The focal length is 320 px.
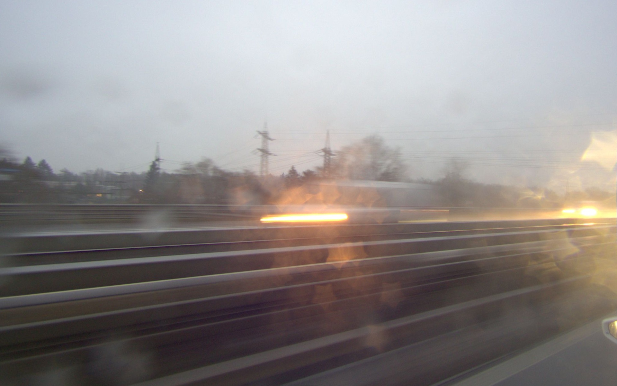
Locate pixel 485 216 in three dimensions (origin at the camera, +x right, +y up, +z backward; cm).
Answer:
(374, -44, -677)

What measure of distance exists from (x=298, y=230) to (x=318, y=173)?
40.3 meters

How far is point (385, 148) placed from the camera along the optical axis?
155ft

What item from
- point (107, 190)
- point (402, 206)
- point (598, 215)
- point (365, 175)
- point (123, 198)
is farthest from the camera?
point (107, 190)

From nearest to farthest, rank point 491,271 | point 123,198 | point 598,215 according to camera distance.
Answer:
1. point 491,271
2. point 598,215
3. point 123,198

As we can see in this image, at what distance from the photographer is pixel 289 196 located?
74.1 feet

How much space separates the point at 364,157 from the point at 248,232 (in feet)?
146

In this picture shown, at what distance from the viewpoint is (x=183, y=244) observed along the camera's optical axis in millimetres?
3934

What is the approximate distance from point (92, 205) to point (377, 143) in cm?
4202

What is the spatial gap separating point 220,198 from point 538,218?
16.4m

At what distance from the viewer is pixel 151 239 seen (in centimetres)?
349

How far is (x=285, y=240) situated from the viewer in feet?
15.7

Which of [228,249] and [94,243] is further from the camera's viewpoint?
[228,249]

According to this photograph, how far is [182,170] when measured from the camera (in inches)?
2419

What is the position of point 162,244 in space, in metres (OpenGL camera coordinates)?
(-1.69, -0.54, -3.59)

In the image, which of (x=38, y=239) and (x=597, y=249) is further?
(x=597, y=249)

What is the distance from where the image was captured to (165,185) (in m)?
18.4

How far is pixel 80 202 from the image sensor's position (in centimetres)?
1373

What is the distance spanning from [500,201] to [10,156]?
47694 mm

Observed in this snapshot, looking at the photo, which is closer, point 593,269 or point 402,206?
point 593,269

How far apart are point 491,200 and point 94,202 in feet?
124

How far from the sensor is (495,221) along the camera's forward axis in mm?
6906

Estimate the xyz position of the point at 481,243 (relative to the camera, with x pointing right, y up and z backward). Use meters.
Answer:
(2.52, -0.68, -4.67)
